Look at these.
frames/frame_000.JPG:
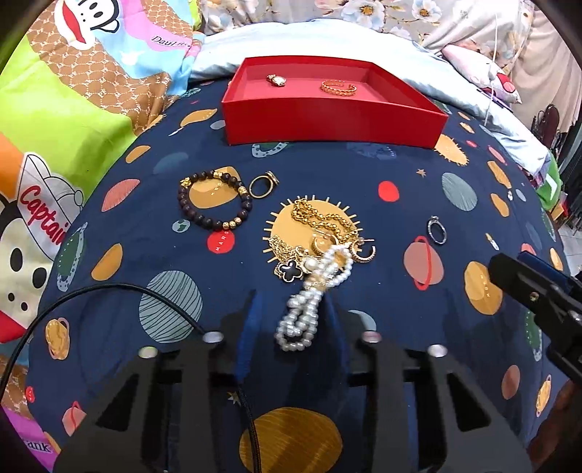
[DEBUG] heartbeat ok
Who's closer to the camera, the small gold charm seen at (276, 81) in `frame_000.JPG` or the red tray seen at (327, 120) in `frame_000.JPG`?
The red tray
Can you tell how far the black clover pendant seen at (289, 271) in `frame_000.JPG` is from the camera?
13.7 centimeters
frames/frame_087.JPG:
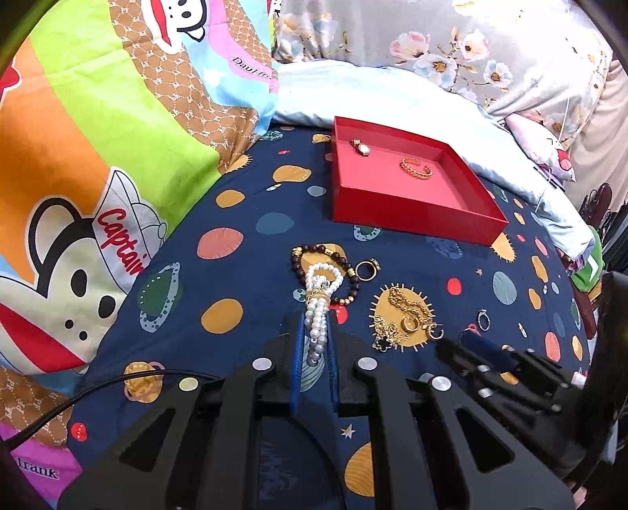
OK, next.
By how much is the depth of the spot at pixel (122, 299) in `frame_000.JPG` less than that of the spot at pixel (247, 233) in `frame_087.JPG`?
12.6 centimeters
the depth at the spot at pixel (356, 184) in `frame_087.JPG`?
32.5 centimeters
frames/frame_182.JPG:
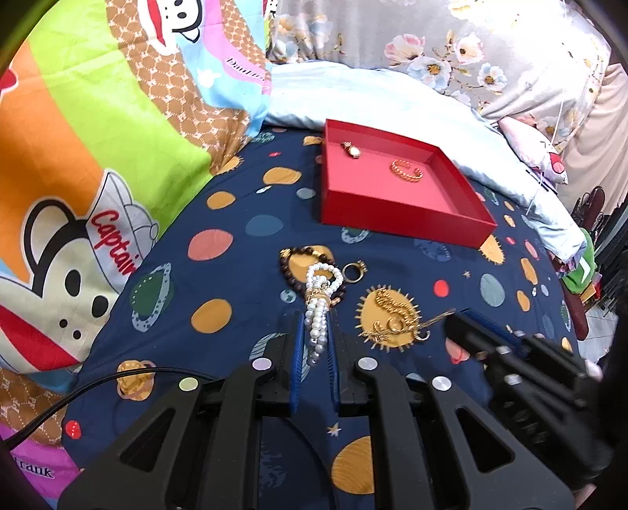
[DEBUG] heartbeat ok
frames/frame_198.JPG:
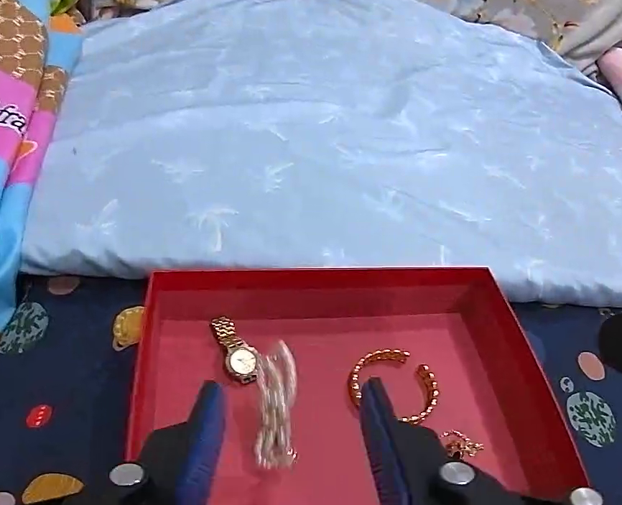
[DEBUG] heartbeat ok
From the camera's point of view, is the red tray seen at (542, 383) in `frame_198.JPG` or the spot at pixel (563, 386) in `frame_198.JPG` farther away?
The spot at pixel (563, 386) in `frame_198.JPG`
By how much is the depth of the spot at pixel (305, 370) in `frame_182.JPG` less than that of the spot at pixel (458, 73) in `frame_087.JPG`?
59.6 centimeters
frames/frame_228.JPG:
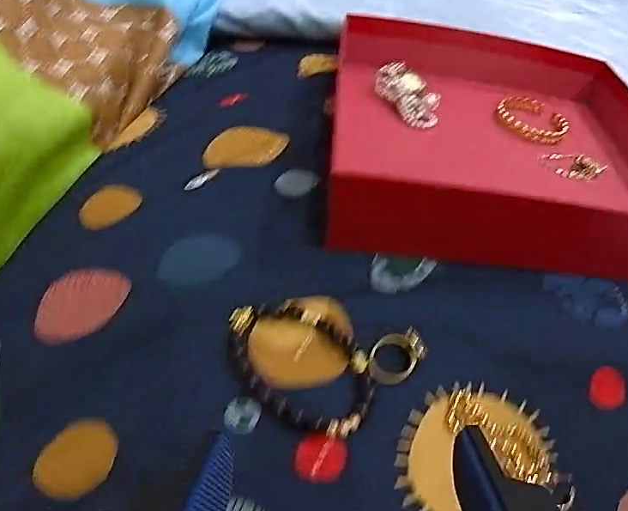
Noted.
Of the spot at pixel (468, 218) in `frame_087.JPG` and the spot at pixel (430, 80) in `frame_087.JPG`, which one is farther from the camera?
The spot at pixel (430, 80) in `frame_087.JPG`
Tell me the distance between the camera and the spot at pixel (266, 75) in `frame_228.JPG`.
41.5 centimeters
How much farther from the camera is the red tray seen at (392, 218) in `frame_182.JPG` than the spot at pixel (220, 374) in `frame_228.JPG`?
4.9 centimeters
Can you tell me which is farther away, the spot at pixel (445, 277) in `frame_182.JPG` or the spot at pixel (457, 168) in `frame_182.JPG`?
The spot at pixel (457, 168) in `frame_182.JPG`
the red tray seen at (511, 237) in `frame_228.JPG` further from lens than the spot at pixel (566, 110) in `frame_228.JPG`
No
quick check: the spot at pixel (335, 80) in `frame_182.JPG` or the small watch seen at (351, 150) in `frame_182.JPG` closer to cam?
The small watch seen at (351, 150) in `frame_182.JPG`
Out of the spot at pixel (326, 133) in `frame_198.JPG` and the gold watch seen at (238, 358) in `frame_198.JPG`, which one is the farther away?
The spot at pixel (326, 133) in `frame_198.JPG`
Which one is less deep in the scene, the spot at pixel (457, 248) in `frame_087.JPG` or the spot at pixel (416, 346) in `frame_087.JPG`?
The spot at pixel (416, 346) in `frame_087.JPG`
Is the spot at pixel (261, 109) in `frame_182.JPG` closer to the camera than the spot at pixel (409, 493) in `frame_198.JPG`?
No
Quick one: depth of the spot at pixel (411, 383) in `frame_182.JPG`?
6.8 centimeters
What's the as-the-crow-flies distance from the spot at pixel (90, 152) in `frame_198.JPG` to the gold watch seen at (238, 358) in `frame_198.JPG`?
24.8 centimeters
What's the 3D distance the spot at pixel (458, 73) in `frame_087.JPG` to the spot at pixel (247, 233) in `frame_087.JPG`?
127.5 centimeters
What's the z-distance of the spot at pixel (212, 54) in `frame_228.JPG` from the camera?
45.2 centimeters
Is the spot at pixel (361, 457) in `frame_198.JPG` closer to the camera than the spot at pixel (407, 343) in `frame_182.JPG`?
No
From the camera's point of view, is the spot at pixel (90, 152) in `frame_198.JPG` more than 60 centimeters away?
No
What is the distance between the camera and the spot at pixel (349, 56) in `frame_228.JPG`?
42.3 centimeters
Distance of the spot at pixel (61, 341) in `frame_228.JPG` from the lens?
21.6 centimeters
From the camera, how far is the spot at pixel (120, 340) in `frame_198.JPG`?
28.0 centimeters
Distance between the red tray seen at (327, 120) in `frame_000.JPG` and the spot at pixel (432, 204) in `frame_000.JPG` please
12.3 centimeters
